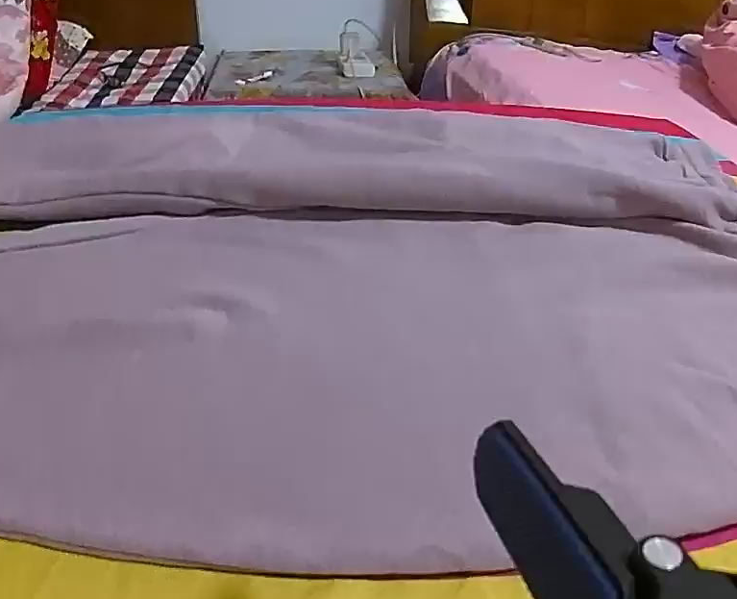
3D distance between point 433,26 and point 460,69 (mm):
283
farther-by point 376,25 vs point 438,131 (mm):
1114
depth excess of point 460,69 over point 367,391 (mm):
1034
